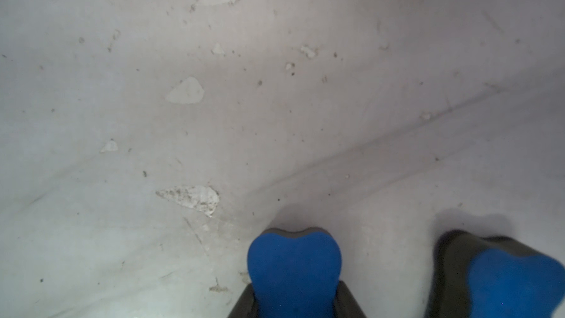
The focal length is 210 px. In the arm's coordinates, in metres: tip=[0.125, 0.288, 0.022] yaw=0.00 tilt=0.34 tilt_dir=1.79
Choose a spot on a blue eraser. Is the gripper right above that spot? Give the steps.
Blue eraser: at (295, 283)
Spot straight below the gripper: (295, 293)
Error right in the image ~ 0.000 m
Error up in the image ~ 0.012 m
Image right, in the arm's axes = (cos(yaw), sin(yaw)) = (cos(0.00), sin(0.00)) = (1.000, 0.000)
Image up, in the arm's axes = (-sin(yaw), cos(yaw)) = (0.000, 1.000)
Move = error right * image right + error up * image up = 0.000 * (1.000, 0.000) + 0.012 * (0.000, 1.000) = (0.000, 0.012) m
Goal = tip + move = (0.125, 0.288) + (0.000, 0.012) = (0.125, 0.300) m
Length of the move = sqrt(0.000**2 + 0.012**2) = 0.012 m
Lined up (within 0.02 m)? 0.012 < 0.02, so yes
